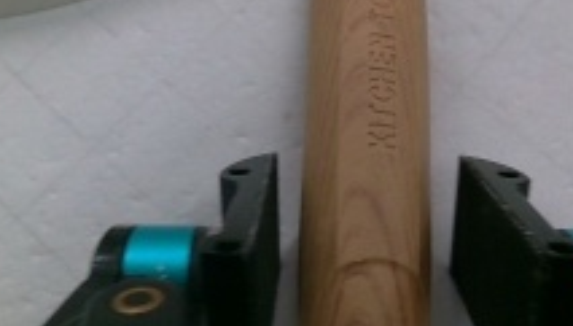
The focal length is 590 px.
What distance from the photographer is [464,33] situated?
0.128 meters

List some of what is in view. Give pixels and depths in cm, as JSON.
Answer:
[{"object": "handle", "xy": [367, 127], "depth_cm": 8.8}]

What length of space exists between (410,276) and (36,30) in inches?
3.85

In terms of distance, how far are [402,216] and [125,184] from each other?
0.060 m

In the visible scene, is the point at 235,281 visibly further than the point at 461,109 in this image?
No

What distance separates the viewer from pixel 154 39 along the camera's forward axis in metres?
0.129

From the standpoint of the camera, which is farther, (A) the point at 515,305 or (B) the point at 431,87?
(B) the point at 431,87

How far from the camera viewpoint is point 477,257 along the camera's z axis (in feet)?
0.276

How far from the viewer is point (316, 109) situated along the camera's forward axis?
0.305ft

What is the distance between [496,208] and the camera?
78mm

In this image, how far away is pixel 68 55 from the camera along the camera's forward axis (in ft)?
0.420

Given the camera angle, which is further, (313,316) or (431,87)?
(431,87)

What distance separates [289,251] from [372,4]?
0.143ft

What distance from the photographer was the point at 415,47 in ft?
0.315

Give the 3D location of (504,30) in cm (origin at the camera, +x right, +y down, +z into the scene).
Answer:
(4.9, -2.9, 12.9)

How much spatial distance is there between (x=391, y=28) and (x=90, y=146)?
0.065m

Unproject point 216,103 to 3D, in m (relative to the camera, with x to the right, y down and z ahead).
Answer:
(-0.014, -0.012, 0.124)

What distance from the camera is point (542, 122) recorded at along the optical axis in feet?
0.398
